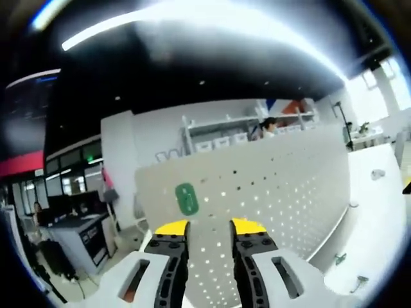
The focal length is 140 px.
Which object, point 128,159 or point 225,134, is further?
point 225,134

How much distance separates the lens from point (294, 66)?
205.4 centimetres

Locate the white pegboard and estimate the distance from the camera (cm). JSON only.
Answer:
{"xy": [289, 192], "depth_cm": 22.3}

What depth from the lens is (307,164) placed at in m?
0.25

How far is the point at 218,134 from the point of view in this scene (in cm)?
290.3

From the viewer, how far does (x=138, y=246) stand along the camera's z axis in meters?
1.51

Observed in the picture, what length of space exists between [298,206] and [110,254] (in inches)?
102.80

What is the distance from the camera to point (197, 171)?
18.5cm

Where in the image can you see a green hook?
(339, 259)

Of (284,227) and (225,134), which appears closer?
(284,227)

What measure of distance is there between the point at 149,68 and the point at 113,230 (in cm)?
275.0

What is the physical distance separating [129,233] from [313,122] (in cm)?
542.6

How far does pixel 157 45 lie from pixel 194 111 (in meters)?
1.74

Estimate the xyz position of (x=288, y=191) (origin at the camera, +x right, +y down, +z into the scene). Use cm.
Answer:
(15.6, 6.7, 22.3)

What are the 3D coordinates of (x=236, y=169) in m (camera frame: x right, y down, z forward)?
(0.043, 0.018, 0.200)

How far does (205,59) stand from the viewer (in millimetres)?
1724

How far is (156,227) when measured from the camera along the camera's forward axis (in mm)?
161

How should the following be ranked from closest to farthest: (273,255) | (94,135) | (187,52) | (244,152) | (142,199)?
(273,255) → (142,199) → (244,152) → (187,52) → (94,135)

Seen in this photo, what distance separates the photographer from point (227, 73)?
2148 millimetres
